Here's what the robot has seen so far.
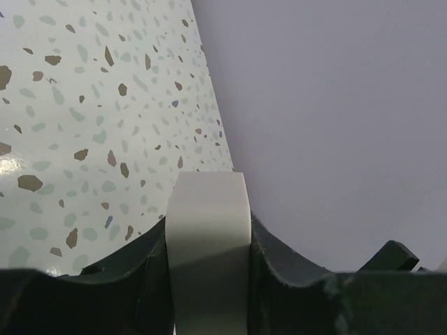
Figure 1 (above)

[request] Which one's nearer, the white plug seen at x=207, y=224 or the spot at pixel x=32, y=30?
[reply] The white plug seen at x=207, y=224
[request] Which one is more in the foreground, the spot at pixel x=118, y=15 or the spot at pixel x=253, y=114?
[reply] The spot at pixel x=118, y=15
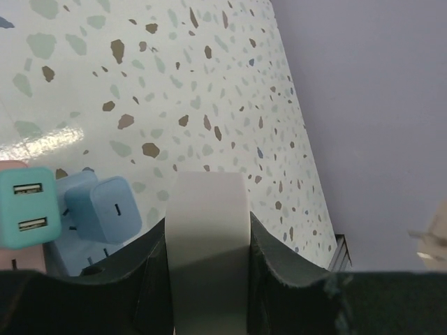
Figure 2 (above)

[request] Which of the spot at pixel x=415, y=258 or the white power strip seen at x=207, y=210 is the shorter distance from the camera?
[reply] The white power strip seen at x=207, y=210
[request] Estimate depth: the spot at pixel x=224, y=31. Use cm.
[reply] 40.6 centimeters
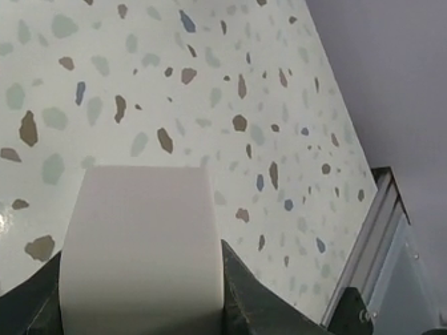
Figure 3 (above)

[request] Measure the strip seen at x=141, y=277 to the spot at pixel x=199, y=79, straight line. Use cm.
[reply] 33.8 centimeters
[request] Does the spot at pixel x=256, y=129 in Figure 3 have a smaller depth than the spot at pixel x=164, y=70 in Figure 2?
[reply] No
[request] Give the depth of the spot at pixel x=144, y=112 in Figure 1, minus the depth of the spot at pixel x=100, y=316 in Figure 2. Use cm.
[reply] 35.1 centimeters
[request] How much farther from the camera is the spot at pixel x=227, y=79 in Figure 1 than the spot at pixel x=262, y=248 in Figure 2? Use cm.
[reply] 51.7 centimeters
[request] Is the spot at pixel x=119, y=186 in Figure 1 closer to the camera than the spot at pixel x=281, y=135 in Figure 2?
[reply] Yes
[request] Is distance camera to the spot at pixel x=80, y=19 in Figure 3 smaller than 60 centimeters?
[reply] Yes
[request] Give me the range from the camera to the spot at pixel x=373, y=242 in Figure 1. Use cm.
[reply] 56.3 centimeters
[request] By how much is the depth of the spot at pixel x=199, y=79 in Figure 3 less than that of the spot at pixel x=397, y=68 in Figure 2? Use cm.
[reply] 8.1 centimeters
